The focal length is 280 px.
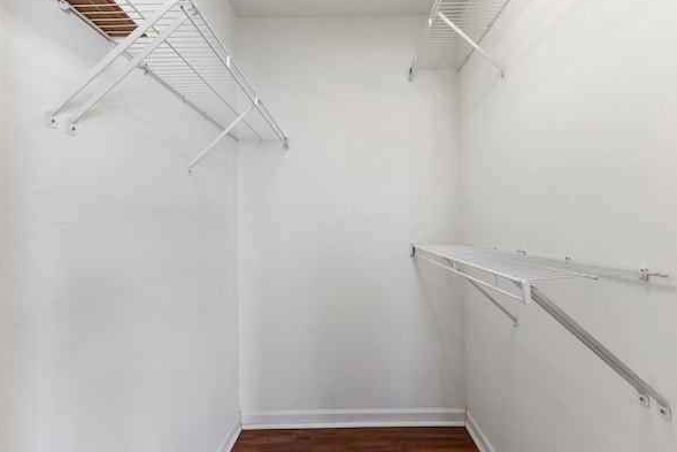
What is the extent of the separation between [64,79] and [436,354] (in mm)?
2164

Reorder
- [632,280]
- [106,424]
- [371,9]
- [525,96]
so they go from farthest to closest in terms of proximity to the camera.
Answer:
[371,9], [525,96], [106,424], [632,280]

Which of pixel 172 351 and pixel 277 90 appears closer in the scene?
pixel 172 351

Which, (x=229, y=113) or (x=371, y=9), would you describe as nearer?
(x=229, y=113)

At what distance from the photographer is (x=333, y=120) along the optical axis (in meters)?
1.87

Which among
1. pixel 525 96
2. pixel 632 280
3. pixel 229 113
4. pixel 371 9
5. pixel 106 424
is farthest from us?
pixel 371 9

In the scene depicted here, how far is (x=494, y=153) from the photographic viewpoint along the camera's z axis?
1419 millimetres

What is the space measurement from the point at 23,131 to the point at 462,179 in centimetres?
196

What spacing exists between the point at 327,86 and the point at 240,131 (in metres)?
0.66

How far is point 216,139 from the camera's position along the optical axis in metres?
1.34

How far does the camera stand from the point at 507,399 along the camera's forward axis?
4.50ft

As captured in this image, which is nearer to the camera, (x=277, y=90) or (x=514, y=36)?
(x=514, y=36)

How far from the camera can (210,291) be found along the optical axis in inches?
60.4

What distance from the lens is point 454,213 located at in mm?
1862

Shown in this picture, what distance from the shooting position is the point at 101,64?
0.68 meters

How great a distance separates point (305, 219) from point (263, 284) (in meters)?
0.53

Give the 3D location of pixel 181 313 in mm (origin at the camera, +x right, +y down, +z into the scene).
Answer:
(-695, 385, 1252)

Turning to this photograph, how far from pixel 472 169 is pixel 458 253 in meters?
0.69

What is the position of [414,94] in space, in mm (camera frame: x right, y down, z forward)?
(520, -896, 1847)

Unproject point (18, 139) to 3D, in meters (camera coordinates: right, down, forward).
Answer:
(-0.71, -0.19, 0.63)

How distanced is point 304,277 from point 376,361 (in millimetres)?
742

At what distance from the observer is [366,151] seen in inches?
73.6

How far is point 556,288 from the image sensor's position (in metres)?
0.99
